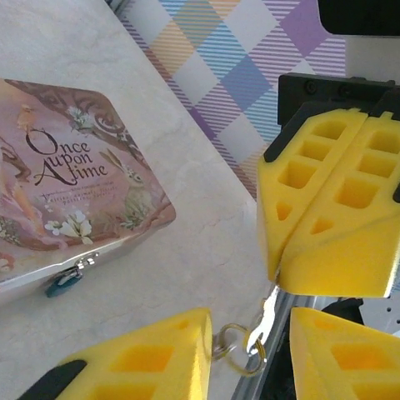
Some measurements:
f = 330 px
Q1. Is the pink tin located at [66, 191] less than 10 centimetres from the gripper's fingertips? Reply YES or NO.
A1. NO

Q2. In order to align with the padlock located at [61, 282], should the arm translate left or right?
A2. Left

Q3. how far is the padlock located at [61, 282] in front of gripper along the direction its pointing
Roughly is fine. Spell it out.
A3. Fifteen centimetres

